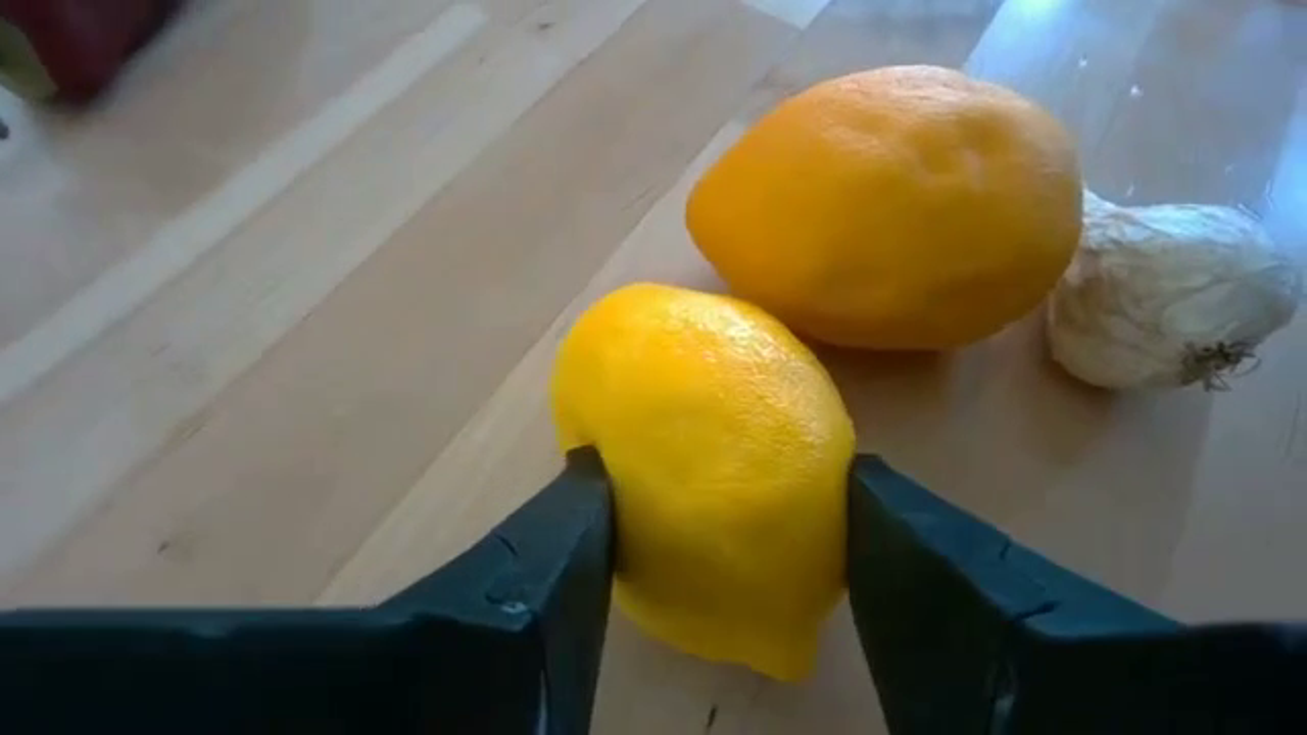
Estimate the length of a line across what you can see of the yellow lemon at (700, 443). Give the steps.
Real span ≈ 5.9 cm
Endpoints: (688, 654), (709, 296)
Apparent span = √((709 − 688)² + (654 − 296)²) = 359 px
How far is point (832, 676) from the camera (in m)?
0.123
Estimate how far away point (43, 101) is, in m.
0.172
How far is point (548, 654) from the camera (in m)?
0.074
